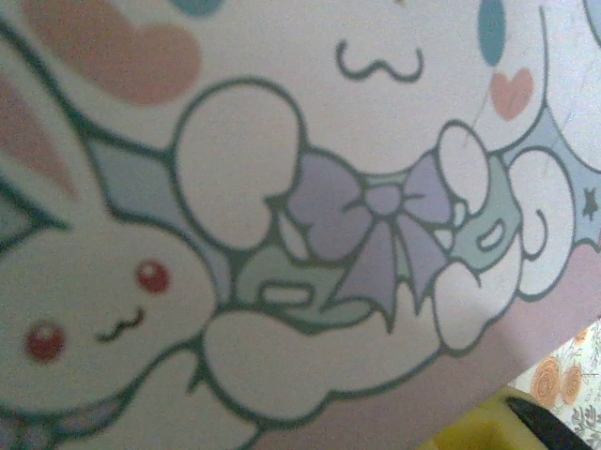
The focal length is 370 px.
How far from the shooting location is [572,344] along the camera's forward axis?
0.795ft

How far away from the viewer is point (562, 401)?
24.3 cm

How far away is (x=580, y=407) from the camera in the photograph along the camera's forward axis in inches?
10.23
